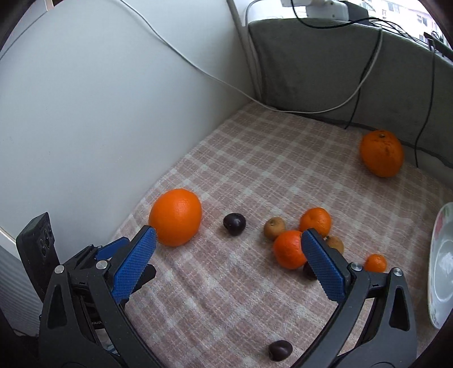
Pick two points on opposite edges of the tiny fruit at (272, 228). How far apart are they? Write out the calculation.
True span ≈ 2.7 cm
Endpoints: (264, 235), (283, 220)
Apparent span = √((283 - 264)² + (235 - 220)²) = 24 px
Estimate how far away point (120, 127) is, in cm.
22.8
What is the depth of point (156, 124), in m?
0.271
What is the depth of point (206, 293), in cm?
16.5
